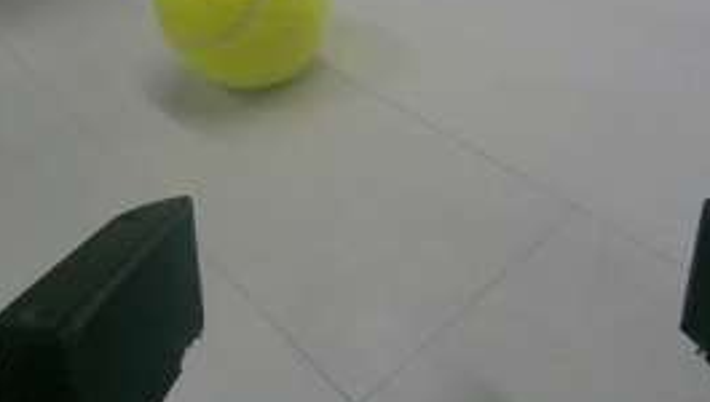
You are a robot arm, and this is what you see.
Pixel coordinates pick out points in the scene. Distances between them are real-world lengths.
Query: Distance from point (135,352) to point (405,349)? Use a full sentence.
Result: In the real scene, point (405,349) and point (135,352) are separated by 9.0cm, point to point.
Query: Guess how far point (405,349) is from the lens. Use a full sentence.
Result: From the look of it, point (405,349) is 15.4cm from the camera.
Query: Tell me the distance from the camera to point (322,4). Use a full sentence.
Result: Point (322,4) lies at roughly 22.2cm from the camera.
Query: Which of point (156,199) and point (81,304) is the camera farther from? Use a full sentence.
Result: Seen from the camera, of point (156,199) and point (81,304) the further one is point (156,199).
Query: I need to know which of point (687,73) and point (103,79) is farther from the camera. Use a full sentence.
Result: Of point (687,73) and point (103,79), the one farther from the camera is point (103,79).
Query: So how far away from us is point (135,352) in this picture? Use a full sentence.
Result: The depth of point (135,352) is 7.6cm.
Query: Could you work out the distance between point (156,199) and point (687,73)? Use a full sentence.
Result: The Euclidean distance from point (156,199) to point (687,73) measures 20.7cm.
